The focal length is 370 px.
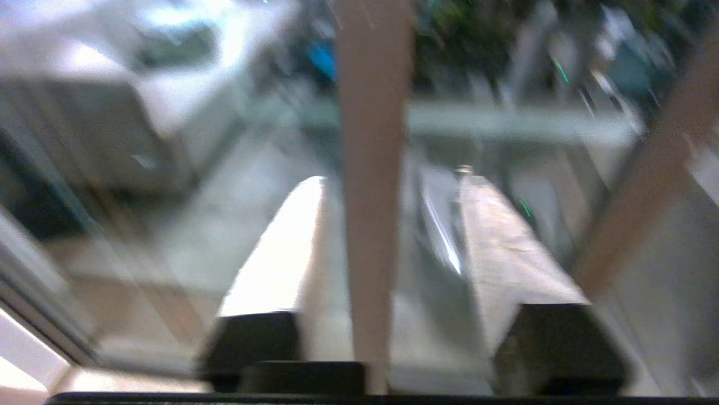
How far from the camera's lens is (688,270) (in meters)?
1.446

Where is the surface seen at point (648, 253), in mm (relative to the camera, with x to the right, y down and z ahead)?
(1214, 195, 1512)

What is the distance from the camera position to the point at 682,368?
1.183 metres

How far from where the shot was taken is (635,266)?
147.2 cm

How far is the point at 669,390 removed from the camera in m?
1.104

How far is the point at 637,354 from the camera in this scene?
1222 mm

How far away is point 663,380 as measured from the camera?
1.158 meters

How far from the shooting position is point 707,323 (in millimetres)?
1287

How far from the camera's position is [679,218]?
1641mm

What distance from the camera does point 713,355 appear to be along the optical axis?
1.207 m
